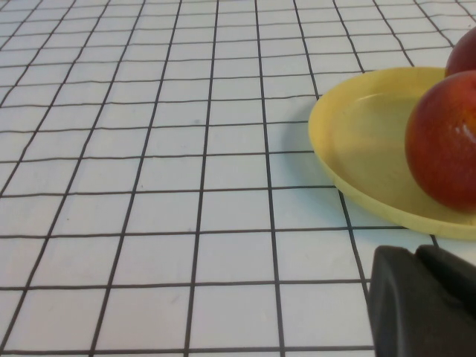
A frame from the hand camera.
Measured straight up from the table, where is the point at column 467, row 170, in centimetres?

It's 5.0 cm up.

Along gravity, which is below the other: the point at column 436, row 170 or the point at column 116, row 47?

The point at column 116, row 47 is lower.

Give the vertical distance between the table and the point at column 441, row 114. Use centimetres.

Its height is 6.6 cm.

